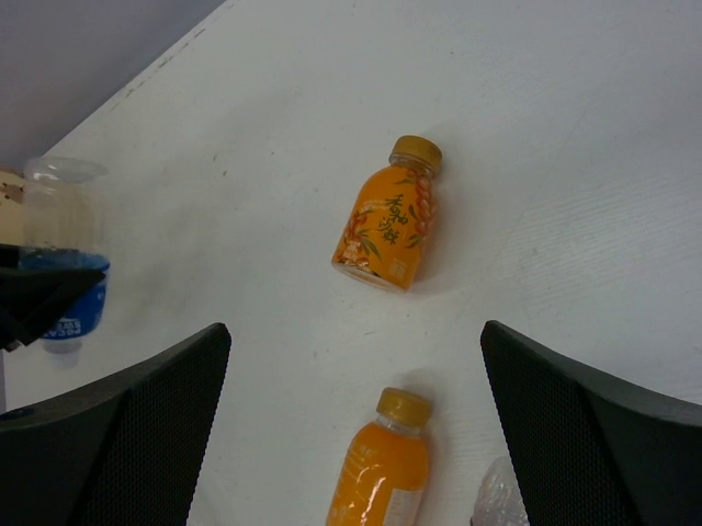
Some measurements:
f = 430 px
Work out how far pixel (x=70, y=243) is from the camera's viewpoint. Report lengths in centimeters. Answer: About 57.1 cm from the camera.
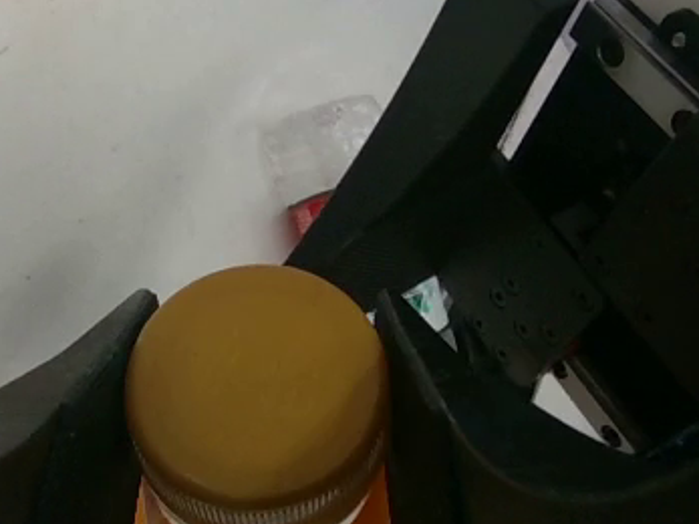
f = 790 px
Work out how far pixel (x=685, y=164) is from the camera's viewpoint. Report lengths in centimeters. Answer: About 13.9 cm from the camera.
